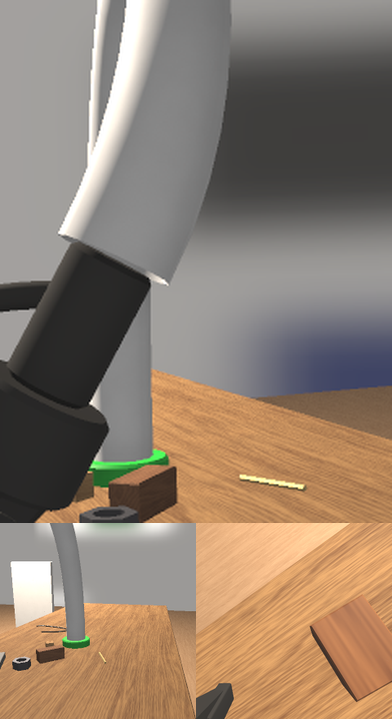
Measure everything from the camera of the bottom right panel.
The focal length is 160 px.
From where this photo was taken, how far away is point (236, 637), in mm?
Approximately 163mm

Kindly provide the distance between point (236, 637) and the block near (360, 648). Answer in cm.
Approximately 12.2cm

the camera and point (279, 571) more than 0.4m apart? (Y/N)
Y

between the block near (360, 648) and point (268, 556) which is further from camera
Point (268, 556)

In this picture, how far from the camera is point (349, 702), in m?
Approximately 0.134m

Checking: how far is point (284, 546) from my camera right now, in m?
Approximately 0.880m

